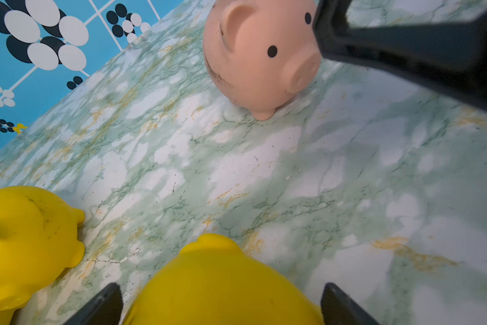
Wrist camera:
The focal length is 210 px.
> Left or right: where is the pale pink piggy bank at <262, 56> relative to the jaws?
right
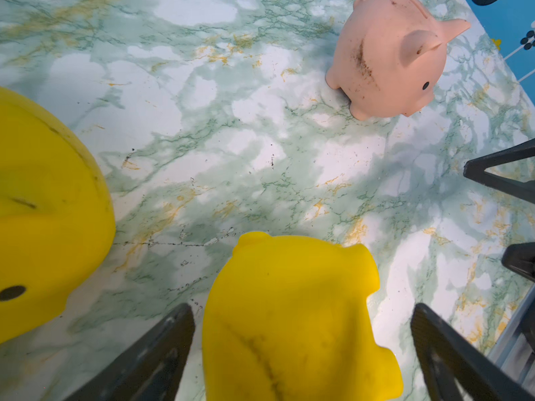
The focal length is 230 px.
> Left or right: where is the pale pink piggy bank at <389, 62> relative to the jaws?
right
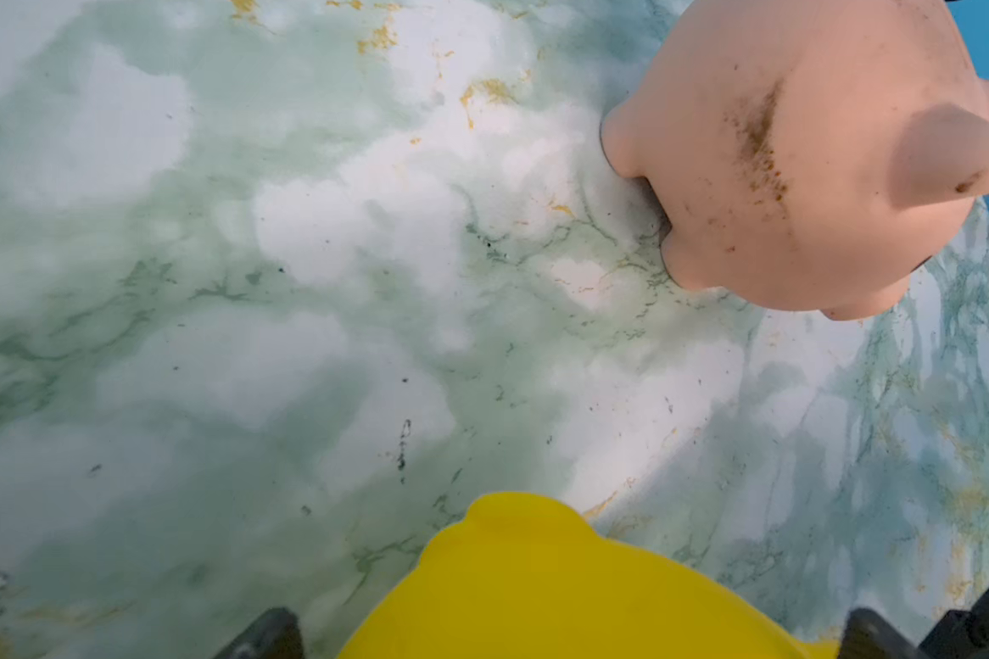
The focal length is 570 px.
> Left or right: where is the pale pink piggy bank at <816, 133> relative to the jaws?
right
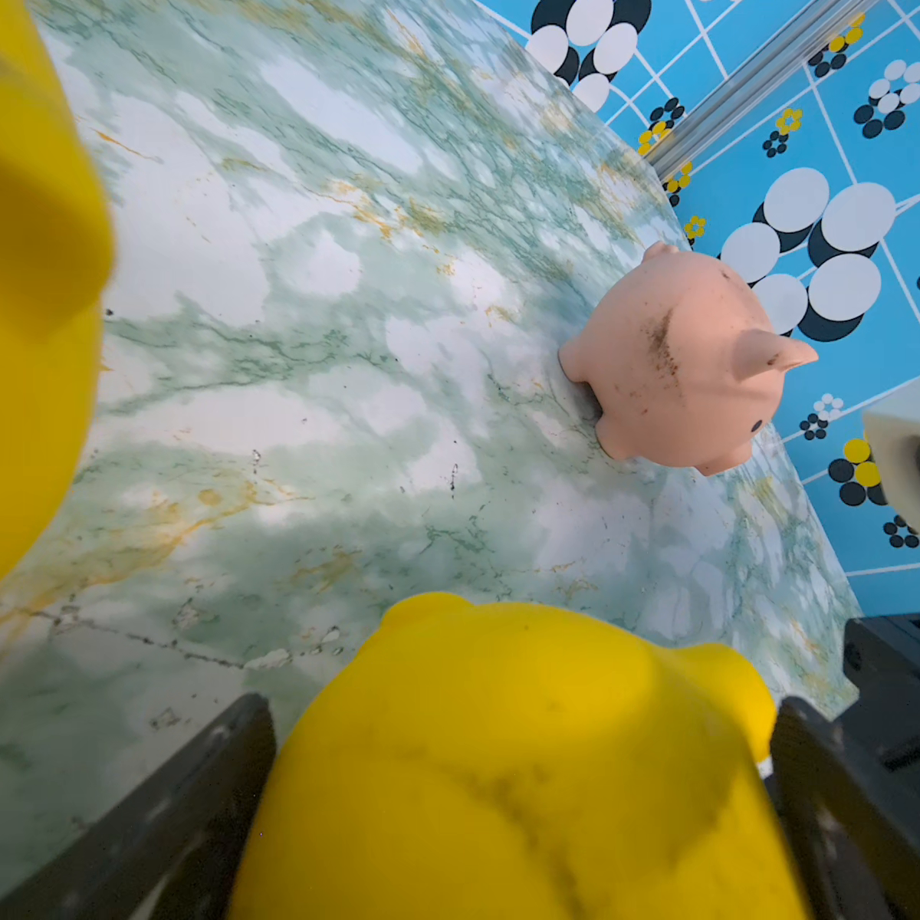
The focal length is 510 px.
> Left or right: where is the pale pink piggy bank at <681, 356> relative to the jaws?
right
